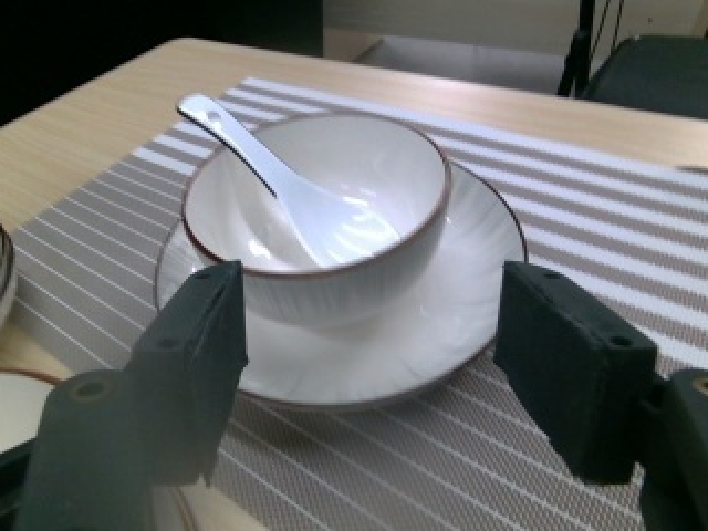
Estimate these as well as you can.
- Find the depth of the saucer near (465, 308). Reply in plain English.
- The camera is 0.231 m from the saucer near (465, 308).
- Could you estimate how far point (366, 122) is from the camera? Reply in plain English.
- Close to 0.241 m.
- distance from camera to the white ceramic spoon near (273, 175)? Reply in plain English.
- Roughly 0.231 m from the viewpoint.
- What's the camera depth reading for point (680, 335)? Reply in plain English.
- I'd estimate 0.225 m.
